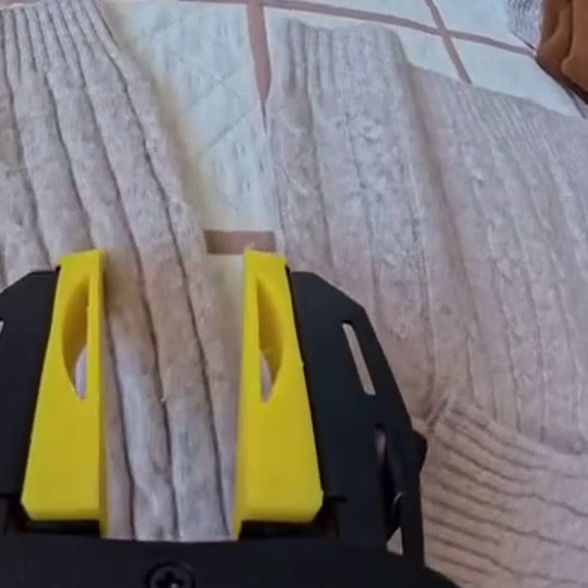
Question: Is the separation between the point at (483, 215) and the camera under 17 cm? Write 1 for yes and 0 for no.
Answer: 0

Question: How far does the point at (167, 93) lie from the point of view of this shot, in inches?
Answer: 9.2 in

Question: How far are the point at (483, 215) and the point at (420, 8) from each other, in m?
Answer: 0.246 m

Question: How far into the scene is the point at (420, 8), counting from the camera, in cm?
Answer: 37.1 cm

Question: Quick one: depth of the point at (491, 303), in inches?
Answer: 10.0 in

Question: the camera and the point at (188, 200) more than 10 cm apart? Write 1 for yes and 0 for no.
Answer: 1

